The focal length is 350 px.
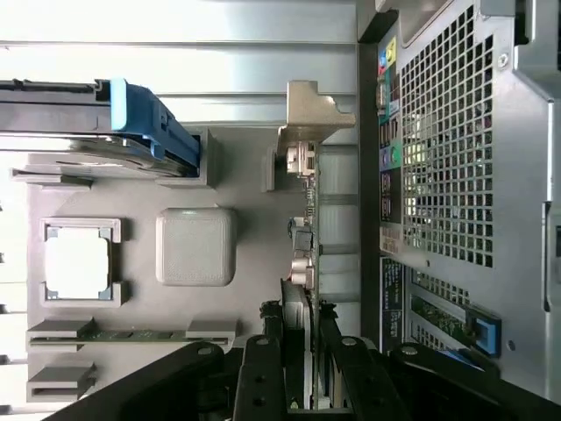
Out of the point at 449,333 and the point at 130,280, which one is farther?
the point at 130,280

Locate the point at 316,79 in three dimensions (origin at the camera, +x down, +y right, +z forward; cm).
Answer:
(-10.6, 2.8, 26.9)

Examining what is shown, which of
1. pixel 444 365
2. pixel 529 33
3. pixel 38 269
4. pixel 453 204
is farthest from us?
pixel 38 269

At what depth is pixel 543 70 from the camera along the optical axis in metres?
0.12

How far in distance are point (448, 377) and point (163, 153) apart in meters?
0.13

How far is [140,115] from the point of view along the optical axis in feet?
0.37

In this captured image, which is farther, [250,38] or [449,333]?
[250,38]

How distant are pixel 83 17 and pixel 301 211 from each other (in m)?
0.22

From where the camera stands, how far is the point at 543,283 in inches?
4.38

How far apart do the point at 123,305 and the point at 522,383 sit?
0.25 m

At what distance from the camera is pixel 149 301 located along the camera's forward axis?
26.2 cm

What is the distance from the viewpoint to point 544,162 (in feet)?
0.36

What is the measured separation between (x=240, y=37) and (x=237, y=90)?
4.1 cm

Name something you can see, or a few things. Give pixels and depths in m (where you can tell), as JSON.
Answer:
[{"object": "case", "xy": [455, 132], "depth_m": 0.163}, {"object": "beige bracket-shaped support", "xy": [308, 114]}, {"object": "gpu", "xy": [302, 272], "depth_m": 0.154}, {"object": "tray", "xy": [245, 176], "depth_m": 0.266}]

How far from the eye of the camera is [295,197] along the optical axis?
0.882 feet

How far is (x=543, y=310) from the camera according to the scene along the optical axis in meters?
0.11

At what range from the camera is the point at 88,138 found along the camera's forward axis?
0.11 meters

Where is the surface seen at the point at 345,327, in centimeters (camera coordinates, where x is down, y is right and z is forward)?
(9.1, 5.3, 27.7)
